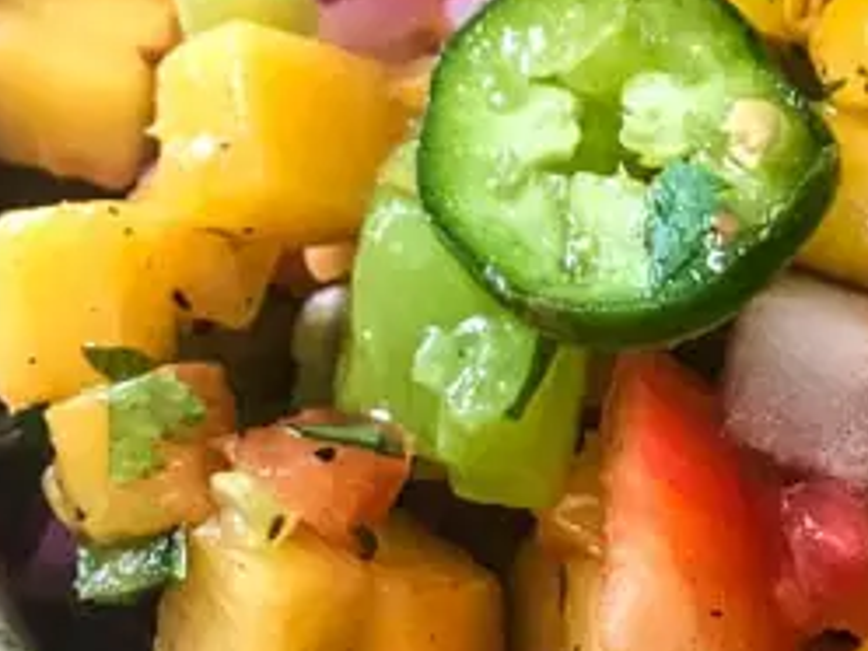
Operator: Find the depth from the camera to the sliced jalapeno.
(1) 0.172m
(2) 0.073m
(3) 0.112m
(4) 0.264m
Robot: 4
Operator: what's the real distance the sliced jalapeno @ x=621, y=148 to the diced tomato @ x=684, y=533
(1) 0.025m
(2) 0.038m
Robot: 1
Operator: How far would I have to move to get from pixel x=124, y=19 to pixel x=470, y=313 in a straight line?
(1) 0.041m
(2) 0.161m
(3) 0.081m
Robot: 1
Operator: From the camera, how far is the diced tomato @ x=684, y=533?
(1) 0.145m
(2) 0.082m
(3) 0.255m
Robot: 3
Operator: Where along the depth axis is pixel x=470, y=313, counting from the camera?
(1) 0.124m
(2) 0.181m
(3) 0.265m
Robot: 3
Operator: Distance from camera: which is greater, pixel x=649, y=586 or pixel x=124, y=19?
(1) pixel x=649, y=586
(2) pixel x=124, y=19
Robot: 2
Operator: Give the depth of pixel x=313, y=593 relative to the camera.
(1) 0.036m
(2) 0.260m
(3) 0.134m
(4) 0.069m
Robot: 2
